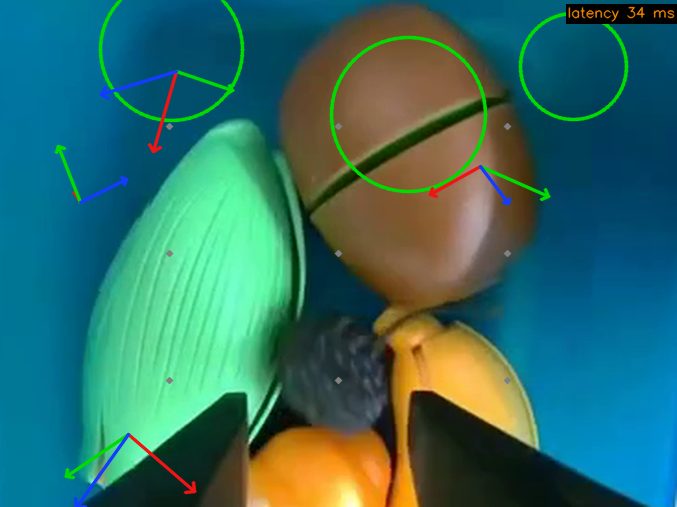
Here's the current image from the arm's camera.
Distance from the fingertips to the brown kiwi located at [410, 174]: 51 millimeters.
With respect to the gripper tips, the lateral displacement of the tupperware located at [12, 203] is 90 millimeters left.
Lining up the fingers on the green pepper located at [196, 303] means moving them 28 millimeters left and 13 millimeters up.
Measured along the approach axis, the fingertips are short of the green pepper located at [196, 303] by 24 millimeters.
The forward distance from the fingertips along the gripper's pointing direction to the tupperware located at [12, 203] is 81 millimeters.
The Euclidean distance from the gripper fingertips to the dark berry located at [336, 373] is 25 millimeters.
